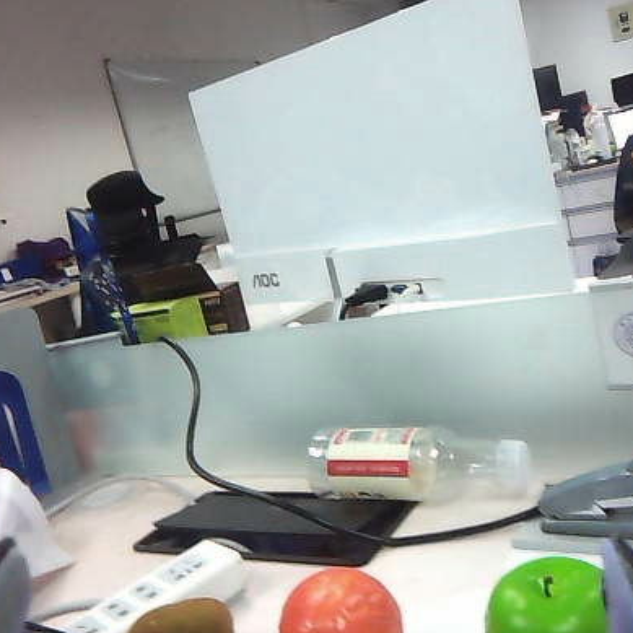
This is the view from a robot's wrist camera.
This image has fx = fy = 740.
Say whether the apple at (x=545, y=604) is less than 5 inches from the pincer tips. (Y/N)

N

